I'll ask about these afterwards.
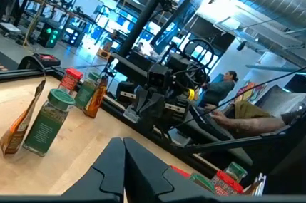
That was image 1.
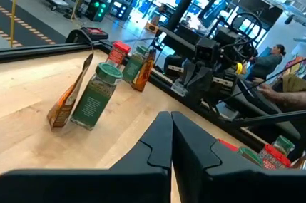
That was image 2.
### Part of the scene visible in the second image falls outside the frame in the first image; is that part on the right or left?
left

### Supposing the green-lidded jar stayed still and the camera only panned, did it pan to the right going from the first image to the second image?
no

